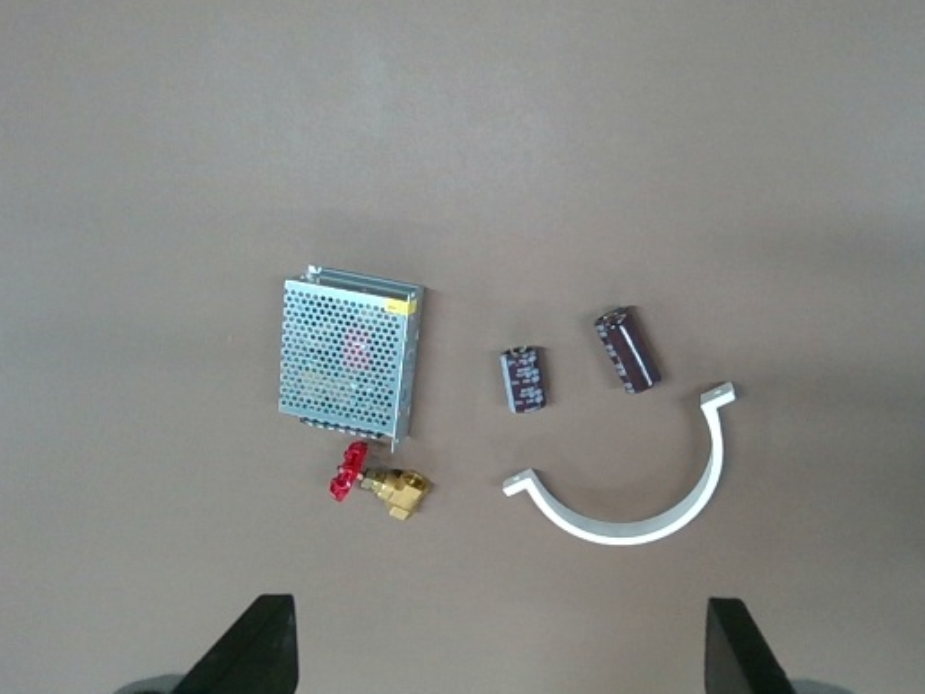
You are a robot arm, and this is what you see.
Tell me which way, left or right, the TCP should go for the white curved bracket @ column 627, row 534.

right

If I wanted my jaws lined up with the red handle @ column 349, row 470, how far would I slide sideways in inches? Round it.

left by 6 inches

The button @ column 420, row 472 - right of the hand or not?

not in the image

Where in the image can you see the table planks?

not in the image

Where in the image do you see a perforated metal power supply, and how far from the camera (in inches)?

column 345, row 356, 21 inches

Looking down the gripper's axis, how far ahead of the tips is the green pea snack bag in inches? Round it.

not found

